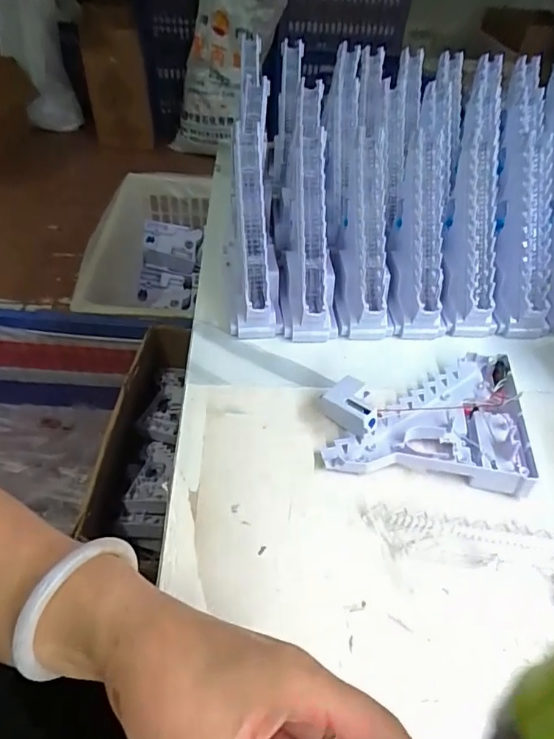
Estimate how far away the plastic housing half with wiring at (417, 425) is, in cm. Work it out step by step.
Edge pixels: (322, 408), (525, 426)
Real size ~ 17.3 cm
Size in pixels = sqrt((525 - 322)**2 + (426 - 408)**2) = 204 px
Focal length ~ 510 px
Distance = focal length * real size / size in pixels = 510 * 17.3 / 204 = 43.2 cm
